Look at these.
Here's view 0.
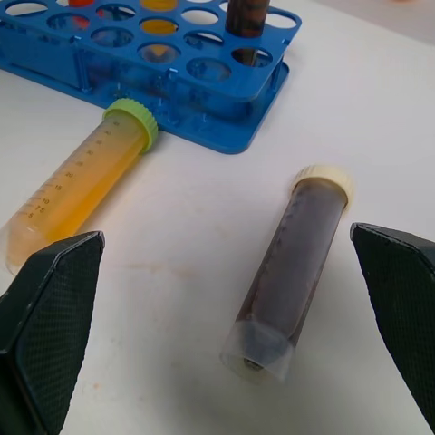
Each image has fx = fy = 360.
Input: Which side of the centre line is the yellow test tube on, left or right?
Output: left
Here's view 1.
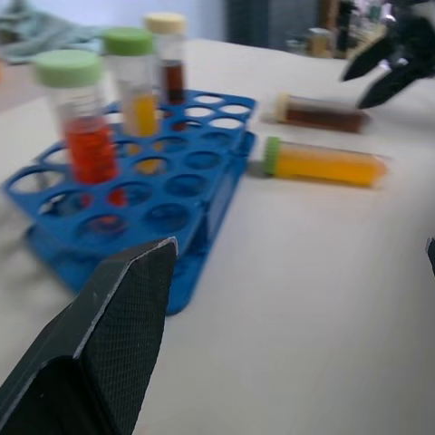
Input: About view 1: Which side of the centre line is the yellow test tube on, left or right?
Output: right
